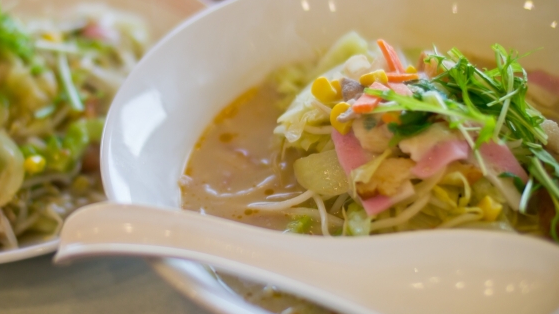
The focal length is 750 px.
The distance from the spot at pixel (141, 91) to the sliced kamaboko at pixel (441, 157) is 137 mm.
Ranking the sliced kamaboko at pixel (441, 157) and the spot at pixel (236, 186) by depth, the farther comes out as the spot at pixel (236, 186).
The depth of the spot at pixel (372, 5) is 389 mm.
